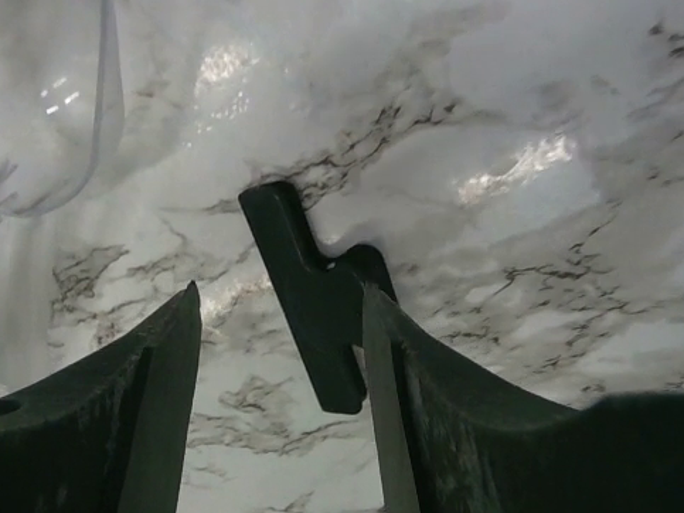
the point at (111,165) distance from lens - 8.3 inches
camera depth of the point at (664,12) - 6.9 inches
the point at (586,21) depth (from camera) - 7.0 inches
viewer distance to the point at (485,245) - 8.2 inches
farther from viewpoint the point at (643,364) vs the point at (476,108) - The point at (643,364)
camera depth of the point at (363,211) - 8.2 inches
